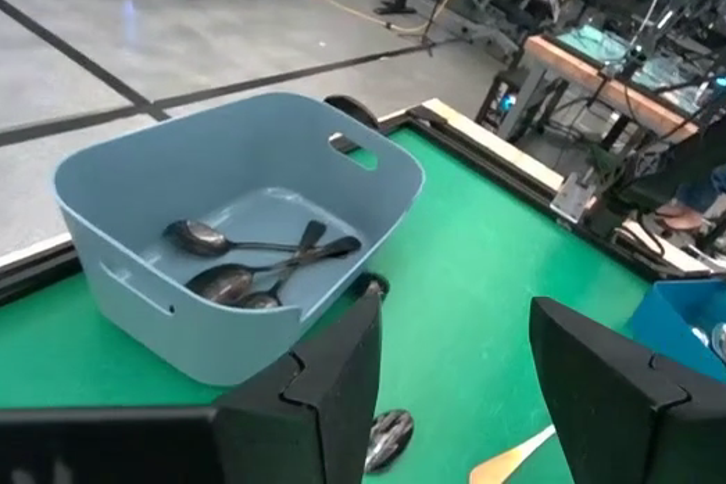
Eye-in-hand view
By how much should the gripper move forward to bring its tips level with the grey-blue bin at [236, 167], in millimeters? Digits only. 350
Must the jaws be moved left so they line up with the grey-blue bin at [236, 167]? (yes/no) Yes
